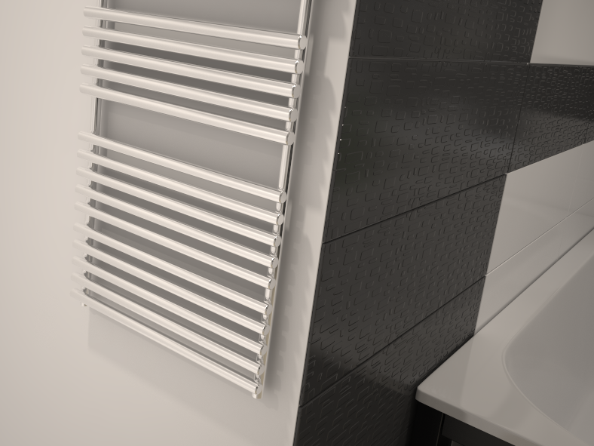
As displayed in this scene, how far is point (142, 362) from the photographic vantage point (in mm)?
1309

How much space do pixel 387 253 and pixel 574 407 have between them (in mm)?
1937

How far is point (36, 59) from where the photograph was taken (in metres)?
1.34

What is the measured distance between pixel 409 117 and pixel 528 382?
4.14 feet

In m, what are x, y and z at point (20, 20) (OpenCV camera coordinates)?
(-0.58, -0.42, 1.35)

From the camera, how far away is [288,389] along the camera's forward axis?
3.65ft

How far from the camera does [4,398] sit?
1.62 m

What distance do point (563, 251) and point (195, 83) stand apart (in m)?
2.00

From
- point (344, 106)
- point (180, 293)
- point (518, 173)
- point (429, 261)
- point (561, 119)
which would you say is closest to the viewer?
point (344, 106)

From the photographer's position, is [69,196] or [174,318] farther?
[69,196]

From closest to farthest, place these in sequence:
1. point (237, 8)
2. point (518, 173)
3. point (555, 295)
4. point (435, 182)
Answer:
point (237, 8) < point (435, 182) < point (518, 173) < point (555, 295)

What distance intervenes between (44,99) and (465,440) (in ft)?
3.82

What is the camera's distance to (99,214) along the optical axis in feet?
4.03

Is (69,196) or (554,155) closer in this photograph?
(69,196)

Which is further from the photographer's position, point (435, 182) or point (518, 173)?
point (518, 173)

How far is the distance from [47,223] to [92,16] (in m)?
0.48

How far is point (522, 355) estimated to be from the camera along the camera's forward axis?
198cm

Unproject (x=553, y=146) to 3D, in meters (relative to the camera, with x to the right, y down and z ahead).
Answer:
(0.79, -0.24, 2.09)

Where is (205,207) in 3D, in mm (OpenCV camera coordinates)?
(-158, -27, 1143)

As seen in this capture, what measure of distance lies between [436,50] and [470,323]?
2.90ft

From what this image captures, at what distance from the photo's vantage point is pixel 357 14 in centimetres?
92

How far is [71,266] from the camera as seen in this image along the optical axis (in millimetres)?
1385

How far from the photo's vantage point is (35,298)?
1480 mm
